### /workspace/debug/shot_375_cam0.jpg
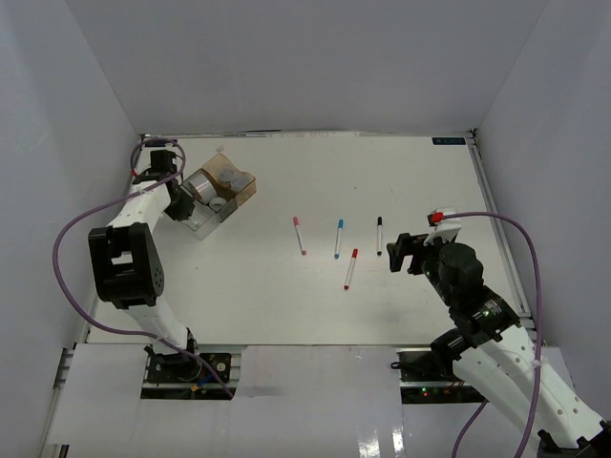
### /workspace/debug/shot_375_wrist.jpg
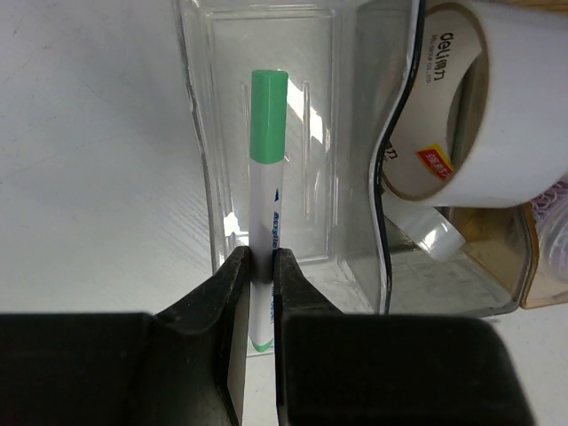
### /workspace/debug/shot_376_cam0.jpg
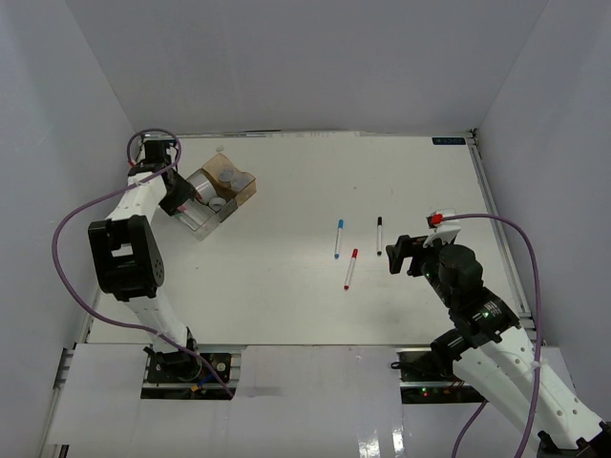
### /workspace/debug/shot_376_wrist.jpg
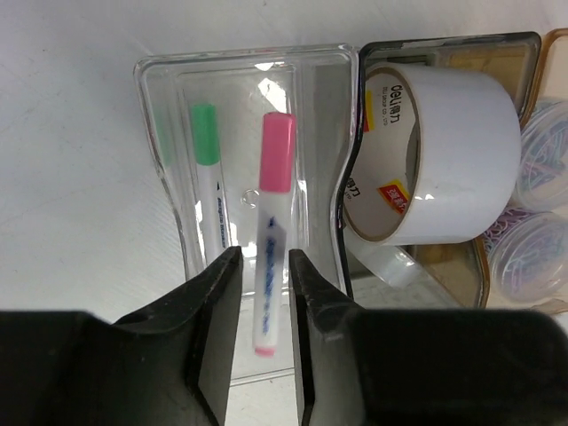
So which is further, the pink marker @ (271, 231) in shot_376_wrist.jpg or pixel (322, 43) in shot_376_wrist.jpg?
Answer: Pixel (322, 43) in shot_376_wrist.jpg
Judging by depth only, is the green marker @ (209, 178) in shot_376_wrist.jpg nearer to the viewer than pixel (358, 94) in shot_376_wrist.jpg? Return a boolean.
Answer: False
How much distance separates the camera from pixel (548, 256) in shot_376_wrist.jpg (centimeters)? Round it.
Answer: 21cm
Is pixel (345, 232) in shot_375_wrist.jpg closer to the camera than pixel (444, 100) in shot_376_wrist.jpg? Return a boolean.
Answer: False
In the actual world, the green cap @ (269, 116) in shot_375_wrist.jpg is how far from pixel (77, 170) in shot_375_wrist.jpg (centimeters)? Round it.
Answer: 12cm
